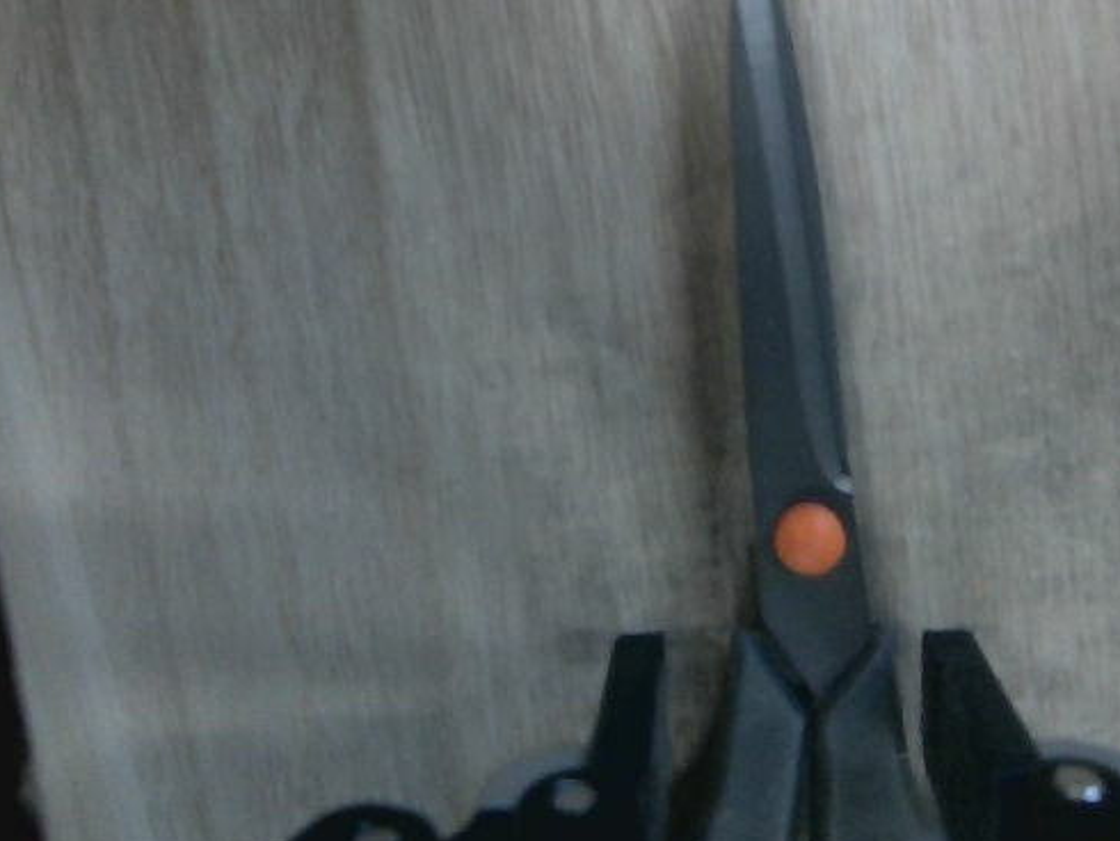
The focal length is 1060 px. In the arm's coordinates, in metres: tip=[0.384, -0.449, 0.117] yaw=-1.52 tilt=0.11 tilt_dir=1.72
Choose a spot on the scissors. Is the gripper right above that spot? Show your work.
Scissors: at (808, 769)
Spot straight below the gripper: (792, 692)
Error right in the image ≈ 0.003 m
Error up in the image ≈ -0.007 m
Image right, in the arm's axes = (cos(yaw), sin(yaw)) = (cos(-1.52), sin(-1.52)) = (0.051, -0.999)
Image up, in the arm's axes = (-sin(yaw), cos(yaw)) = (0.999, 0.051)
Move = error right × image right + error up × image up = 0.003 × (0.051, -0.999) + (-0.007) × (0.999, 0.051) = (-0.007, -0.003) m
New position = tip + move = (0.384, -0.449) + (-0.007, -0.003) = (0.377, -0.452) m
Distance to move = √((-0.007)² + (-0.003)²) = 0.008 m
Lined up (within 0.02 m)? 0.008 < 0.02, so yes
